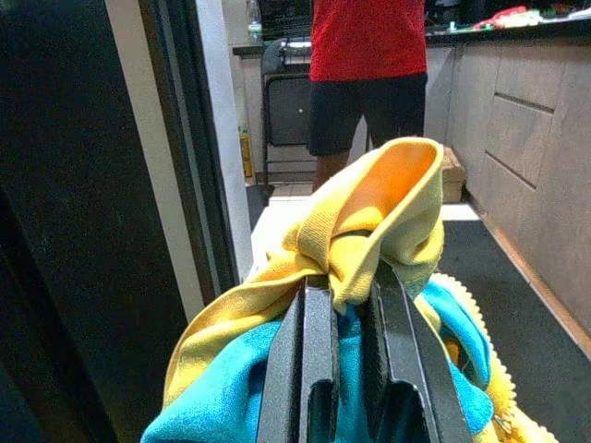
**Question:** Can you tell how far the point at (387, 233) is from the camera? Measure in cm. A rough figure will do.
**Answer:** 9 centimeters.

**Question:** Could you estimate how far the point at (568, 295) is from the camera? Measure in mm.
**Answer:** 1109 millimeters.

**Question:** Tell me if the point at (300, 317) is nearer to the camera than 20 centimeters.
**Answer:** Yes.

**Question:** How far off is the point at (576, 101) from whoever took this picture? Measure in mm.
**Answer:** 1052 millimeters.

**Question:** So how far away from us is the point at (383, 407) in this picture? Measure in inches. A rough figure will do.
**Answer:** 3 inches.

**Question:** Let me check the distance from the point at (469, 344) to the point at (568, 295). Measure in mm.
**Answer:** 1242 millimeters.

